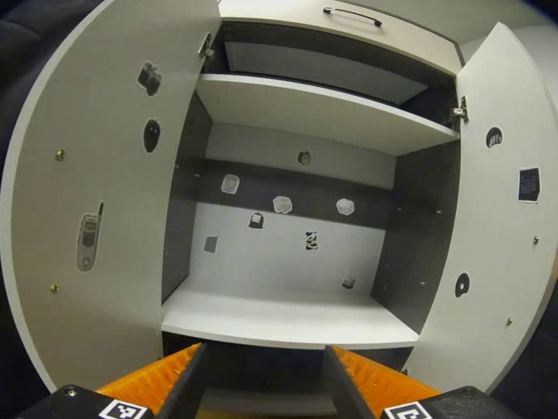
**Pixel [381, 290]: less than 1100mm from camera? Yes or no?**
yes

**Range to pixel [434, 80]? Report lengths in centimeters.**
About 41.9cm.

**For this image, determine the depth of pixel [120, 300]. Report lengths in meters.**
Pixel [120, 300] sits about 0.198m away.

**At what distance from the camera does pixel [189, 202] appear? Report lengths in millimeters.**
Depth: 526mm.

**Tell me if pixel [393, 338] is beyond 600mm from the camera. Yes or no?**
no

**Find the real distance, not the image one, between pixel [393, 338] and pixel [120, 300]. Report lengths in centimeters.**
It's about 41.5cm.

